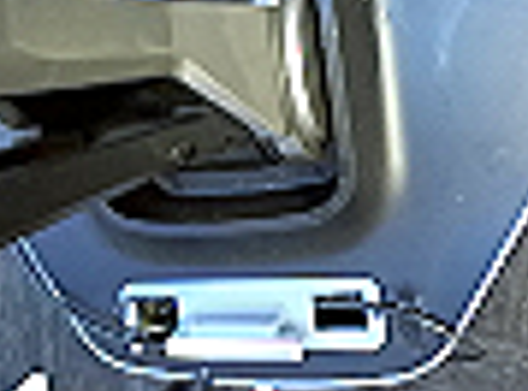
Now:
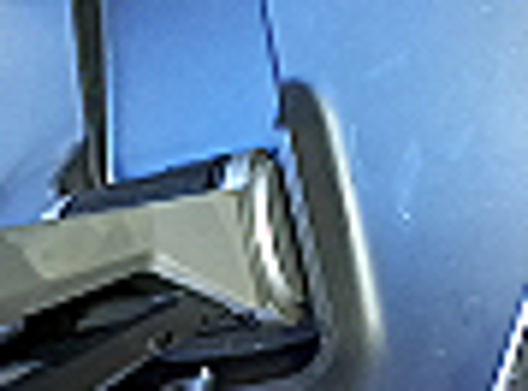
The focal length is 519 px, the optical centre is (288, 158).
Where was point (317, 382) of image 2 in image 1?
[335, 217]
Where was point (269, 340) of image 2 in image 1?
[283, 180]
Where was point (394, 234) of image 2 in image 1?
[428, 75]
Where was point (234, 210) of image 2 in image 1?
[263, 28]
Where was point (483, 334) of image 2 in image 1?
[507, 183]
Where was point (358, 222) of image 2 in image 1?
[391, 61]
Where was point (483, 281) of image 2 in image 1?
[516, 130]
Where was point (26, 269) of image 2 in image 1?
[50, 33]
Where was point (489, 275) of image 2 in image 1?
[524, 125]
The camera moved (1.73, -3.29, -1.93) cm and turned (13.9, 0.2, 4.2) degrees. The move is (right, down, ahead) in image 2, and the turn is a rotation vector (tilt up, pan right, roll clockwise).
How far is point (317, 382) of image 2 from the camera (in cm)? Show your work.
Match in image 1: (335, 217)
Lens distortion: small
With the camera's turn undone = (335, 217) rotated by (-13.9, -0.2, -4.2) degrees = (345, 347)
Disparity in y = 347 - 382 = -35 px
Pixels from centre = 347 - 158 = 189 px
Depth = (focal length * move down - pixels from centre * move ahead) / disparity = (519 * (-3.29) - 189 * (-1.93)) / (-35) = (-1707.51 - (-364.77)) / (-35) = -1342.74 / (-35) = 38.4 cm
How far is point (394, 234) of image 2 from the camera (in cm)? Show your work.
Match in image 1: (428, 75)
Lens distortion: small
With the camera's turn undone = (428, 75) rotated by (-13.9, -0.2, -4.2) degrees = (423, 192)
Disparity in y = 192 - 234 = -42 px
Pixels from centre = 192 - 158 = 34 px
Depth = (focal length * move down - pixels from centre * move ahead) / disparity = (519 * (-3.29) - 34 * (-1.93)) / (-42) = (-1707.51 - (-65.62)) / (-42) = -1641.89 / (-42) = 39.1 cm
